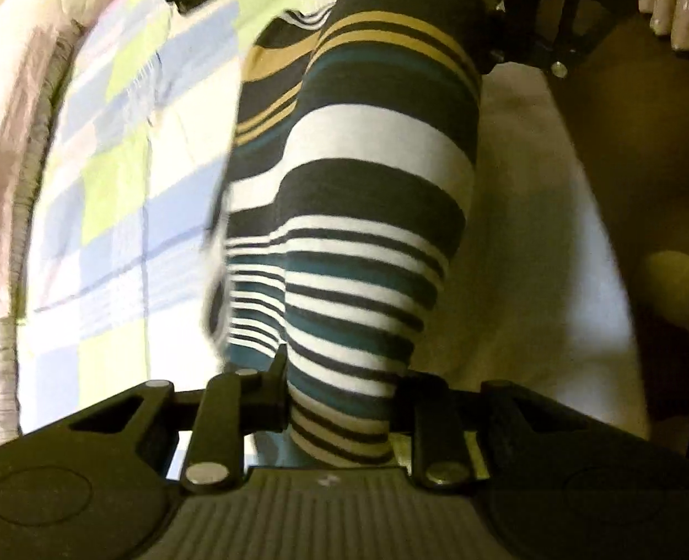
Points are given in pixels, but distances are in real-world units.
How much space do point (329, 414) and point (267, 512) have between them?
0.042m

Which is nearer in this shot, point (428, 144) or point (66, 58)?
point (428, 144)

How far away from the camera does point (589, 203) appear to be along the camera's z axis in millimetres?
210

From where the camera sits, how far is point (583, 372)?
0.195m

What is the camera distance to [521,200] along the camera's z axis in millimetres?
229

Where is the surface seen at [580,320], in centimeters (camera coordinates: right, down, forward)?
(13.0, 2.3, 20.1)

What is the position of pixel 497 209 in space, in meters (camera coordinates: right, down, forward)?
(0.092, -0.042, 0.235)

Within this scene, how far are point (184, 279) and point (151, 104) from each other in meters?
0.290

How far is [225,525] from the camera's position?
0.050 metres

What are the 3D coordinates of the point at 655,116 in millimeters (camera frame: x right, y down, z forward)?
(654, -335, 631)

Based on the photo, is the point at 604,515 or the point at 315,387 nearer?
the point at 604,515

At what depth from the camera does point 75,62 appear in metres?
0.756

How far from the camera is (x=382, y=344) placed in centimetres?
9.4

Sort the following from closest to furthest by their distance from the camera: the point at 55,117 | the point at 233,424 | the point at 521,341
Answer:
the point at 233,424 < the point at 521,341 < the point at 55,117

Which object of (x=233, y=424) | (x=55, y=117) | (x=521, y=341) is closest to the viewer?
(x=233, y=424)

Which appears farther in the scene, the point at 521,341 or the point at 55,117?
the point at 55,117

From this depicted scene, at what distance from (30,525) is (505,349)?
8.88 inches

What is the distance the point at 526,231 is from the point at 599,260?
0.047m

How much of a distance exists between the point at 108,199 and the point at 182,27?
0.935ft

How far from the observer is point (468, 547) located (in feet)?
0.151

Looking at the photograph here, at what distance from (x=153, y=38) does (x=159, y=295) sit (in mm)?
474

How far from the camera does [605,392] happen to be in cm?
18.6

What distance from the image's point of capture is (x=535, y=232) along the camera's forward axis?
0.221 meters
